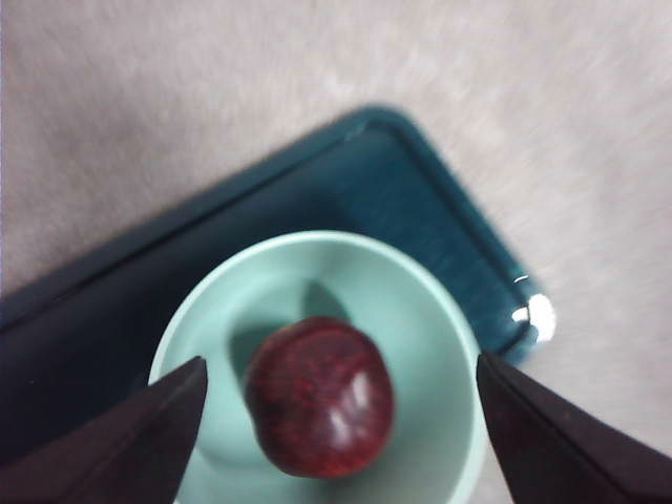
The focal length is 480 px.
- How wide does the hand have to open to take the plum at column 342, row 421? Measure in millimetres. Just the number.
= 53
